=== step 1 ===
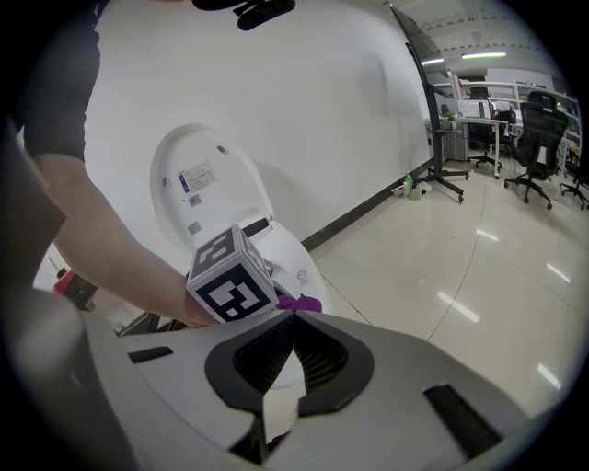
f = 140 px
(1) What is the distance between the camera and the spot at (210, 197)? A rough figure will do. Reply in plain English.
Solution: I'd say 51cm.
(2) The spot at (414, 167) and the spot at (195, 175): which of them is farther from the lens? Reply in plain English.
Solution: The spot at (414, 167) is further.
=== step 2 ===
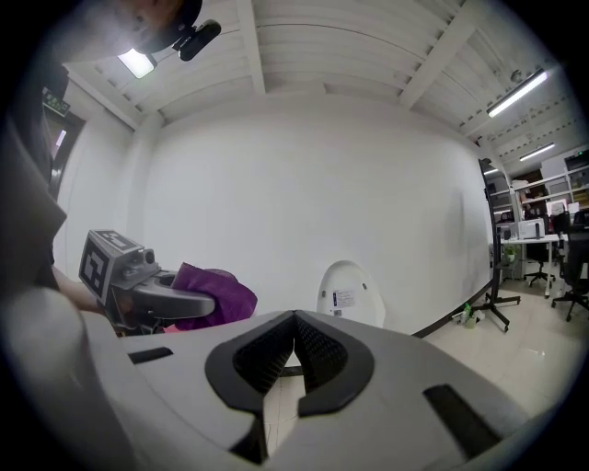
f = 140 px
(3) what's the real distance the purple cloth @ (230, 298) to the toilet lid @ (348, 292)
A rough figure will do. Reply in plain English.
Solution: I get 78cm.
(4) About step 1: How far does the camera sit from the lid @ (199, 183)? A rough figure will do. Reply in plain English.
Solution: 49cm or so.
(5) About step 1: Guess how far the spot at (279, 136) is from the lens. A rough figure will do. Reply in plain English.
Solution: About 71cm.
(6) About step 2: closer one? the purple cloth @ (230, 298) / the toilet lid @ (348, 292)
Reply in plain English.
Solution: The purple cloth is closest.
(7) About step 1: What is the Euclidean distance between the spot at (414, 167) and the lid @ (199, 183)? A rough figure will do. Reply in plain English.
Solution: My estimate is 237cm.
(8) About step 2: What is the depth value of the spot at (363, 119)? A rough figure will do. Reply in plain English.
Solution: I'd say 108cm.
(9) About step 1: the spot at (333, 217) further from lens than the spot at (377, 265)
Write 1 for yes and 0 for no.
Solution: 1
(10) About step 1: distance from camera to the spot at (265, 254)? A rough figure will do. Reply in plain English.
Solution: The spot at (265, 254) sits about 45cm away.
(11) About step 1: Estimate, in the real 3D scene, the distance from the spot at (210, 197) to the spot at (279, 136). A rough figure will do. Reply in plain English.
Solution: Close to 53cm.
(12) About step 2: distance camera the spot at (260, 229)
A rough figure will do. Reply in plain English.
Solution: The spot at (260, 229) sits about 92cm away.
